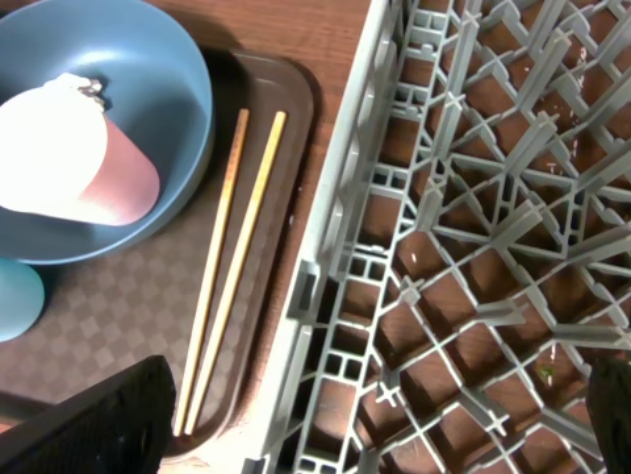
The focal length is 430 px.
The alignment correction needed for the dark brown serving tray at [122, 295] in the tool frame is 18.4 centimeters to the left and 9.9 centimeters down.
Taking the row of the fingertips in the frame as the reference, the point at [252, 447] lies below it.
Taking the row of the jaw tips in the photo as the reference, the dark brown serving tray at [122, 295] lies above it.
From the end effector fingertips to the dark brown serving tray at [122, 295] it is 28.4 centimeters.
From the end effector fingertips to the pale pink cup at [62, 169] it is 23.6 centimeters.
